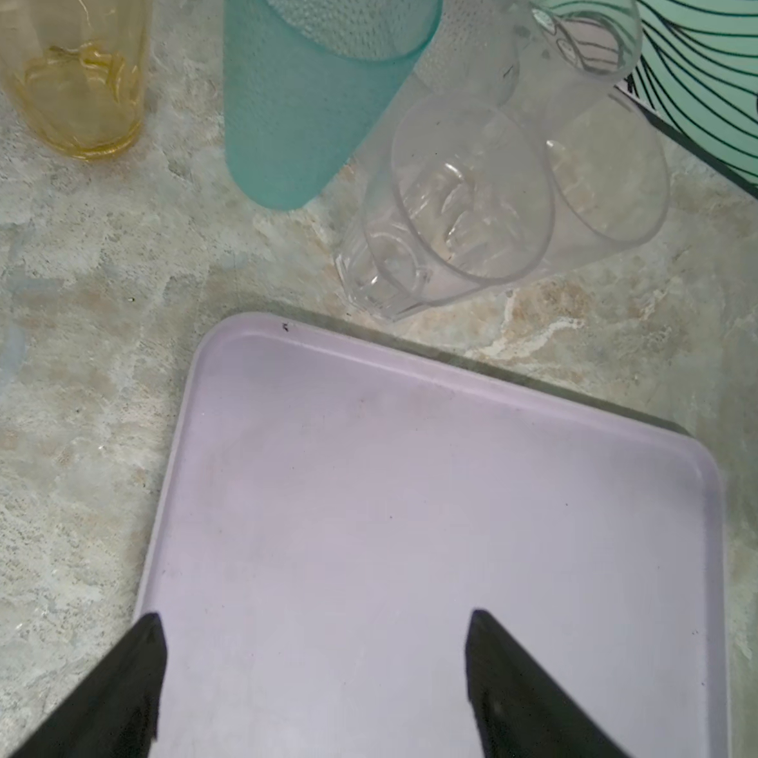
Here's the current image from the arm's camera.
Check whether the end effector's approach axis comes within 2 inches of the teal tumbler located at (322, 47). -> nope
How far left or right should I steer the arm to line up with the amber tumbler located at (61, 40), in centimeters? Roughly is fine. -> left 9 centimeters
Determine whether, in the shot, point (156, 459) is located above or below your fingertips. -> above
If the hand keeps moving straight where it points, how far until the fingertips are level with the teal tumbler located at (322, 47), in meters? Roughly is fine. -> 0.11 meters
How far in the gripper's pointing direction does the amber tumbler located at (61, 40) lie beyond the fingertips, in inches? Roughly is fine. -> 5 inches
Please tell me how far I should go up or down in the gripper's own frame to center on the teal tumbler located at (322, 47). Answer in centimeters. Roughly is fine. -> up 12 centimeters
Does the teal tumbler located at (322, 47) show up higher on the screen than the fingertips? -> yep
